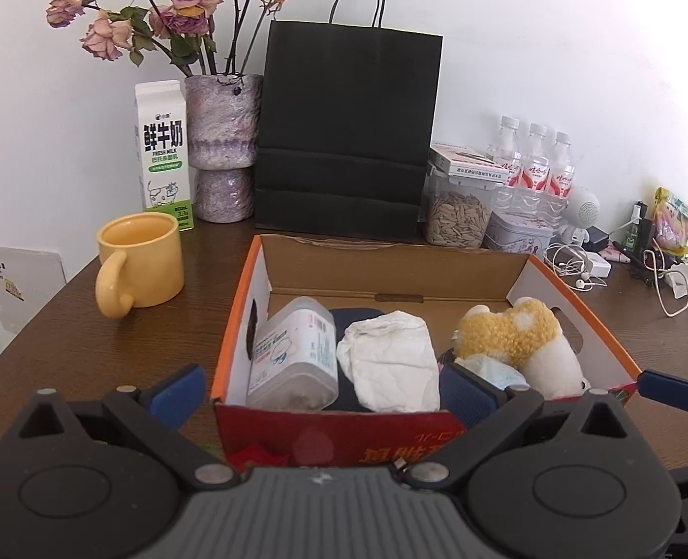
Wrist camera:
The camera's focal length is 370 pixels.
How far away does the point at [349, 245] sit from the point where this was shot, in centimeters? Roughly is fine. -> 39 centimeters
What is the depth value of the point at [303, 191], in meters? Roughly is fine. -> 0.54 meters
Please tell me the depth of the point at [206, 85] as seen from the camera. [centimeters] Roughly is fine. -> 45 centimeters
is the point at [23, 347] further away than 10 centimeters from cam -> yes
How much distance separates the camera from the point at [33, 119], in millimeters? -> 552 millimeters
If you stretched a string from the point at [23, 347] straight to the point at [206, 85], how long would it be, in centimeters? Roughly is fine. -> 42 centimeters
